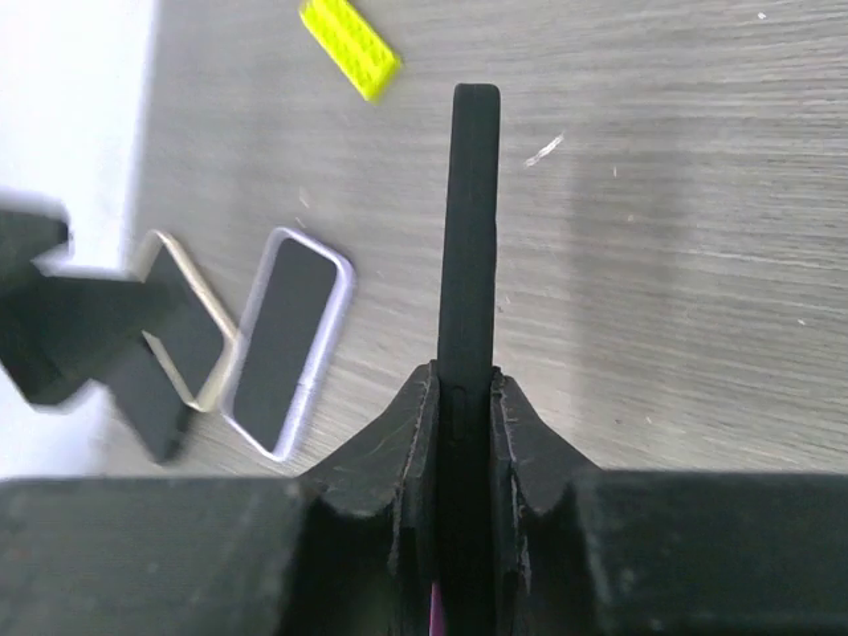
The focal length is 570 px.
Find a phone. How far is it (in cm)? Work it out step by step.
Pixel: (300, 294)
Opposite edges: (248, 440), (319, 241)
Apparent size = √((319 − 248)² + (440 − 241)²) = 211 px
Physical size ≈ 15.3 cm
Depth = focal length × physical size / apparent size = 570 × 15.3 / 211 = 41.3 cm
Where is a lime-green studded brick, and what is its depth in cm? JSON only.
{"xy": [367, 60], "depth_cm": 36.3}
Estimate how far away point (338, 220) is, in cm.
38.3
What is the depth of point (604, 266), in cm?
28.2
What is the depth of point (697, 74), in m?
0.261
